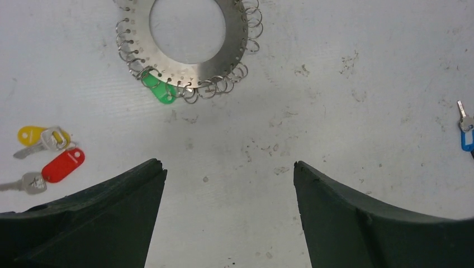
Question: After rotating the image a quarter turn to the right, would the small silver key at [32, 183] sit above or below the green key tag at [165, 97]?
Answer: Above.

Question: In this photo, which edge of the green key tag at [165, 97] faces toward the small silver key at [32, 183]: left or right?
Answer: Left.

